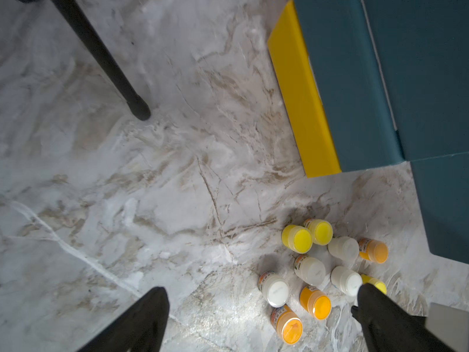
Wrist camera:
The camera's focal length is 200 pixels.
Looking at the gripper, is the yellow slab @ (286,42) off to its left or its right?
Right, as far as I can tell.

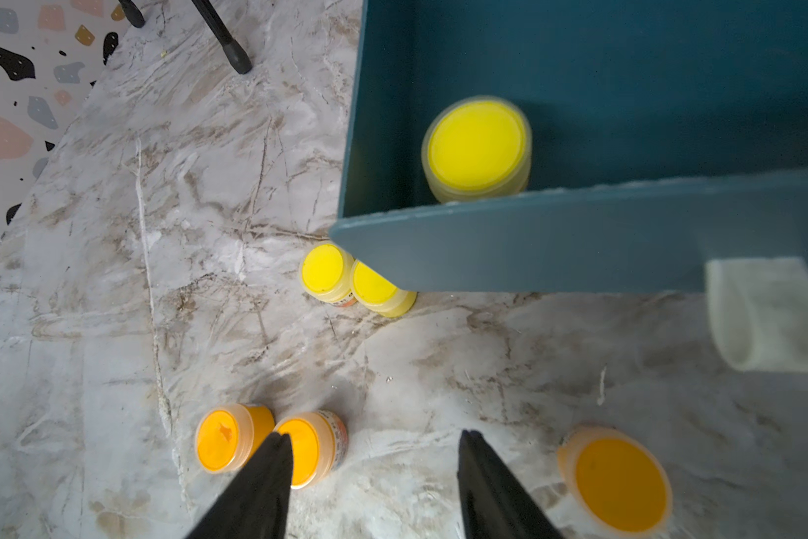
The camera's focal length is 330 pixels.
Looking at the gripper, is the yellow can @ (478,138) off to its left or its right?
Right, as far as I can tell.

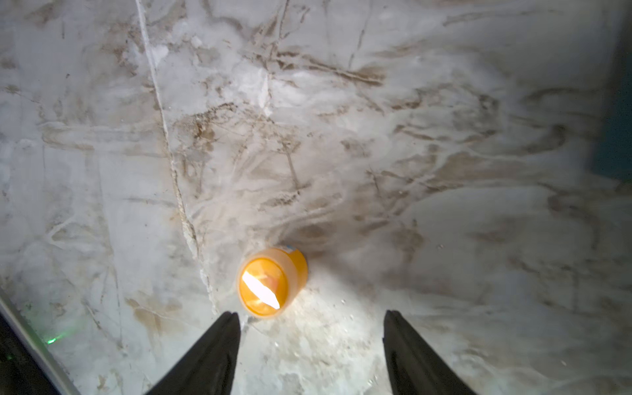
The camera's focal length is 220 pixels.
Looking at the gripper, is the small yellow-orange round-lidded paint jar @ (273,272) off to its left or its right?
Left, as far as I can tell.

